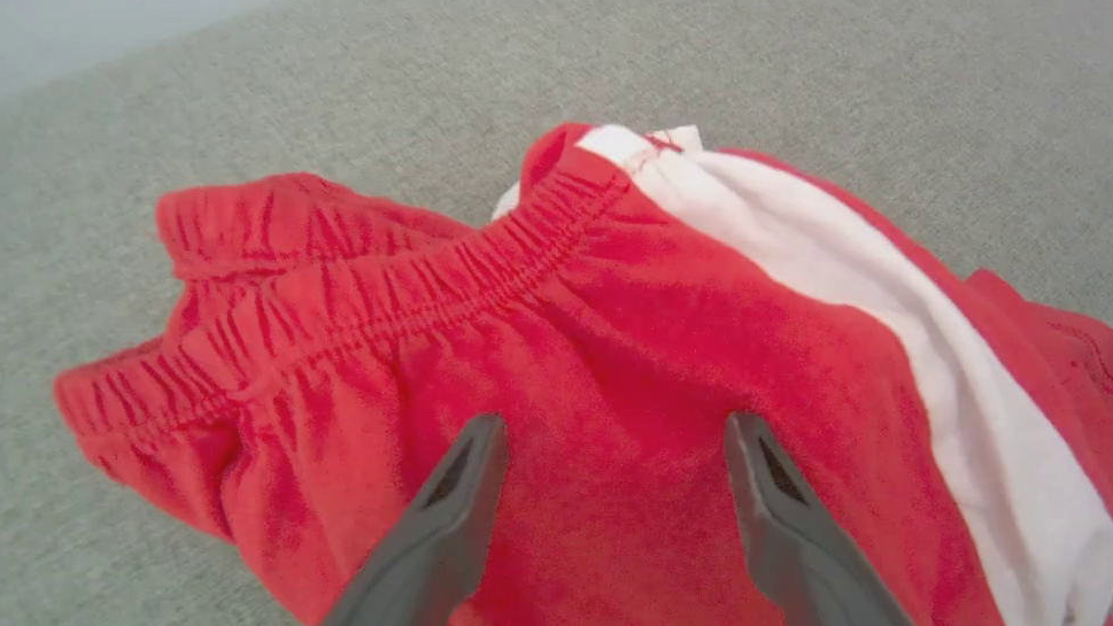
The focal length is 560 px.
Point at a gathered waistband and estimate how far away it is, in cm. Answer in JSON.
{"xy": [366, 306], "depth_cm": 12.1}
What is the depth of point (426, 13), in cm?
21.3
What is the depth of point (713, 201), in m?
0.129
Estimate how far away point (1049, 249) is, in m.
0.226
